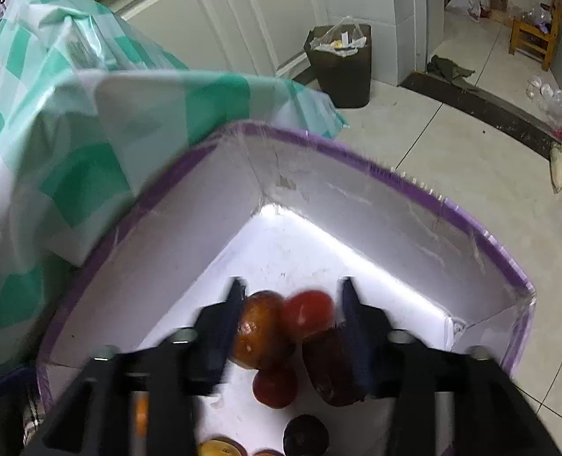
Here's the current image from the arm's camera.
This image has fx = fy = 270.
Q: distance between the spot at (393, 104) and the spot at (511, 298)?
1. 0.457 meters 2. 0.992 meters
2
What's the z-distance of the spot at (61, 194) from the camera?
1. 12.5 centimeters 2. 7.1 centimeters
1
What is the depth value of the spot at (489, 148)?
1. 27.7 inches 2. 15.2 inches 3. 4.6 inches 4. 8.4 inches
1
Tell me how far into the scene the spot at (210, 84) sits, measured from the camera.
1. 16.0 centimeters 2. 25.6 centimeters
1
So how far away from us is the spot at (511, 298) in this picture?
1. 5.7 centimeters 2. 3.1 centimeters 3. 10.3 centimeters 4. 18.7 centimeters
3
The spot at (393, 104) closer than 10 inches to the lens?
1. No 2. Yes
1
